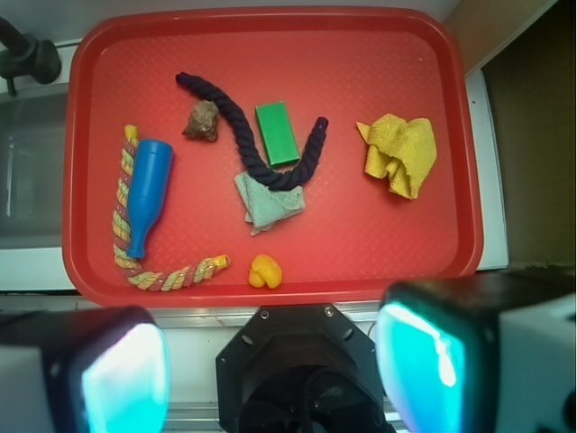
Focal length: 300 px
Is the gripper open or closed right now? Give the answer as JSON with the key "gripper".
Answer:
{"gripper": "open"}
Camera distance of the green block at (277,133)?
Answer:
0.288 m
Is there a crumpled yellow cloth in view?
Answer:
Yes, there is.
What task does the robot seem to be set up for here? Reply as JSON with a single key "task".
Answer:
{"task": "picking up or sorting assorted small objects on a tray"}
